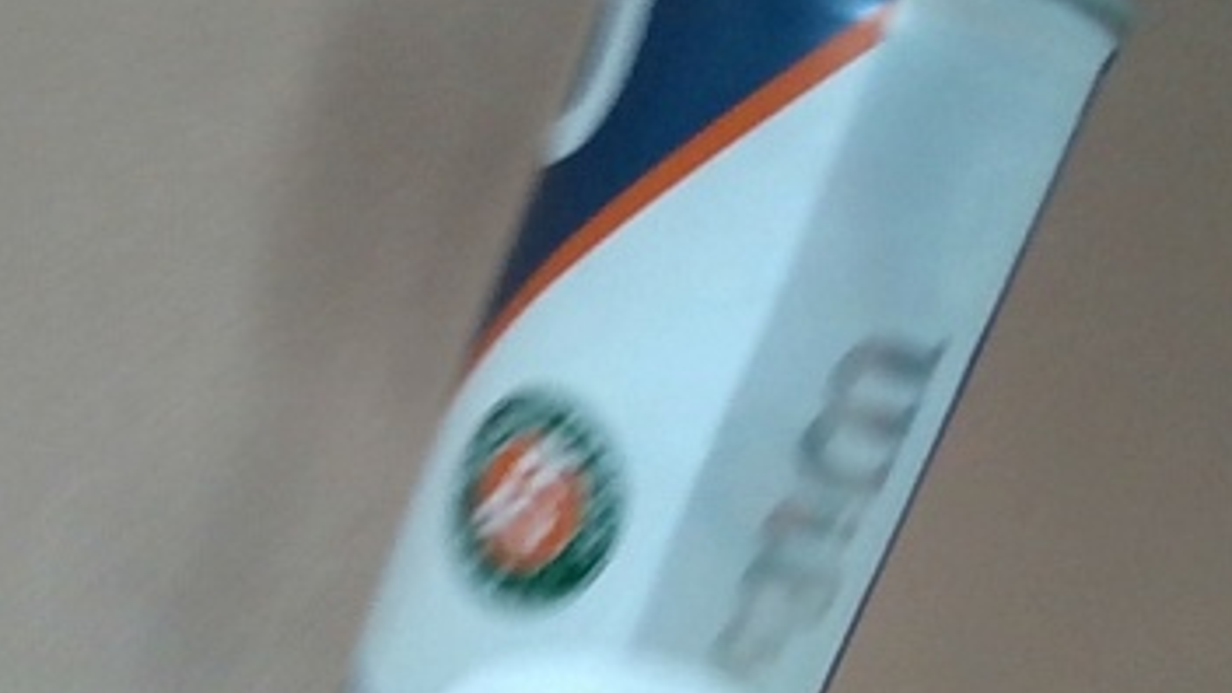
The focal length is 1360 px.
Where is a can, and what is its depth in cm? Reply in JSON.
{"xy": [834, 75], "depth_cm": 16.8}
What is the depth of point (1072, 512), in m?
0.27
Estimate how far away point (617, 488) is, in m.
0.18
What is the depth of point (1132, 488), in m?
0.27
